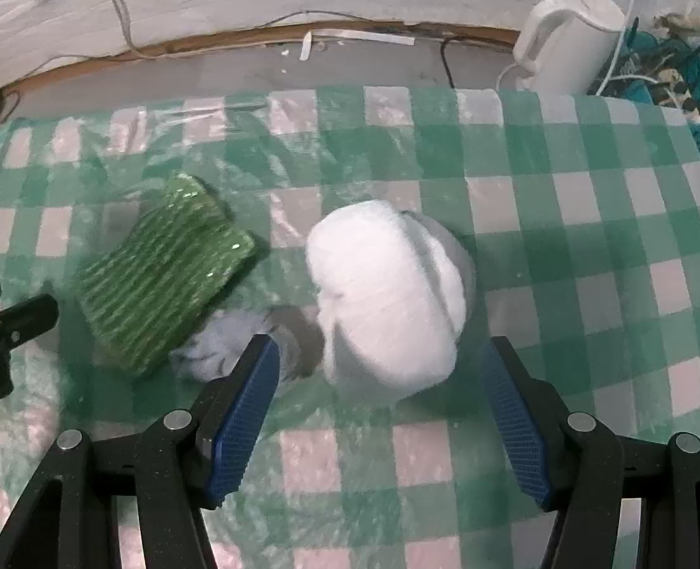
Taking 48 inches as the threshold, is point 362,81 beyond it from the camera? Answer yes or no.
No.

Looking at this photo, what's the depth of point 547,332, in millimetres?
205 millimetres.

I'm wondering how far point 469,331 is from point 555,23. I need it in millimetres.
545 millimetres.

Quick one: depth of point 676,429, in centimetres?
17.8 centimetres.

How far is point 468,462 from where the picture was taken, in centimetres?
19.2 centimetres.

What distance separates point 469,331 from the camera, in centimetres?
20.9 centimetres.

